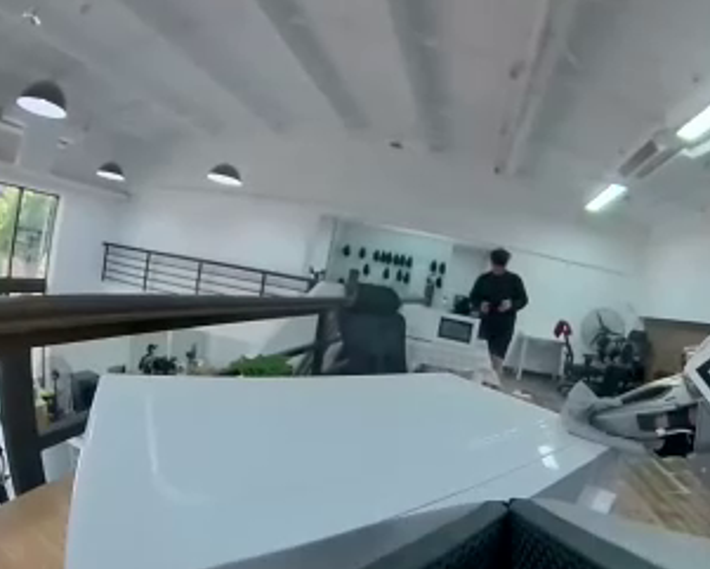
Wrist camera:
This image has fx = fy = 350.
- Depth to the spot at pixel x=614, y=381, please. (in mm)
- ~4047 mm.
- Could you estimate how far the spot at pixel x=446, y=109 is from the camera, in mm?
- ~4634 mm.
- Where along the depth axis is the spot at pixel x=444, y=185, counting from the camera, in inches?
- ~232 in.
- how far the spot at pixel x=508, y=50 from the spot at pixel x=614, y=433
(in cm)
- ~388 cm.
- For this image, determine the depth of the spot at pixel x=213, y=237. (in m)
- ~7.26 m.
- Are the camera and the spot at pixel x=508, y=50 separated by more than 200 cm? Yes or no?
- Yes.
